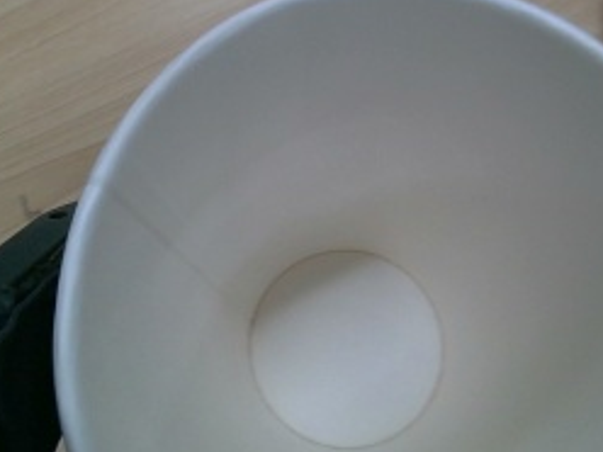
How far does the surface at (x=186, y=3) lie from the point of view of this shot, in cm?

About 20.8 cm.

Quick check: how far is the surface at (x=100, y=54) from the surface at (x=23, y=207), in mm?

My estimate is 64 mm.

